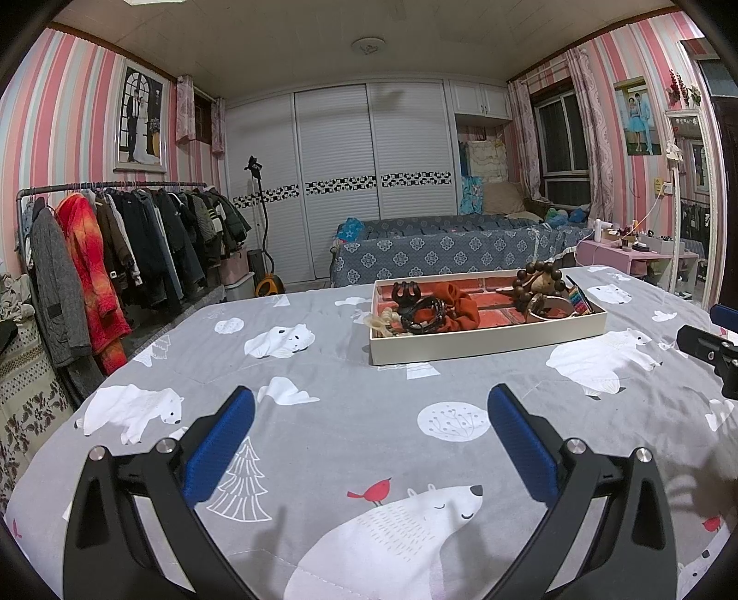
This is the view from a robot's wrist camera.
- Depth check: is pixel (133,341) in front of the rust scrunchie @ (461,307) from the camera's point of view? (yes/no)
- No.
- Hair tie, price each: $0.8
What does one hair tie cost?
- One hair tie costs $0.8.
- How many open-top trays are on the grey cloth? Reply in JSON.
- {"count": 1}
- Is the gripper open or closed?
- It is open.
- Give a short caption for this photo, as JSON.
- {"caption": "A gripper over a bear-patterned cloth with a tray of small accessories in a bedroom"}
